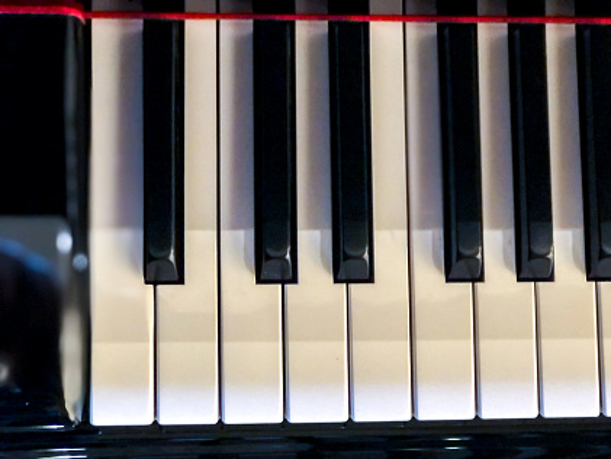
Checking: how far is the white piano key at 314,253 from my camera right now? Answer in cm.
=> 42.5
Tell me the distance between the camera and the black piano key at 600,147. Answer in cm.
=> 43.0
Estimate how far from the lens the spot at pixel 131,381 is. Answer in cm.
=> 42.2
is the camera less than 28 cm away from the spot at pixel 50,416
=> no
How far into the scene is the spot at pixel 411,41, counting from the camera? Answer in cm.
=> 43.5
